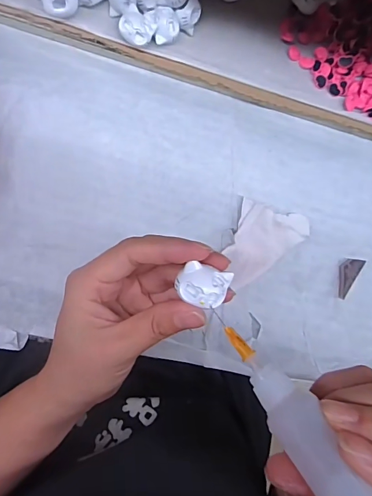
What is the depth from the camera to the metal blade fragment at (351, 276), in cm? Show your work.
Opposite edges: (360, 259), (338, 297)
Actual span parallel to the image plane ≈ 4.0 cm
Span in pixels = √((360 − 338)² + (297 − 259)²) = 44 px
Focal length ≈ 380 px
Depth = focal length × actual span ÷ span in pixels = 380 × 4.0 ÷ 44 = 34.5 cm
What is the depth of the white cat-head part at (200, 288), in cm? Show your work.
Opposite edges: (176, 277), (226, 294)
Actual span parallel to the image plane ≈ 2.6 cm
Span in pixels = √((226 − 176)² + (294 − 277)²) = 53 px
Depth = focal length × actual span ÷ span in pixels = 380 × 2.6 ÷ 53 = 18.6 cm
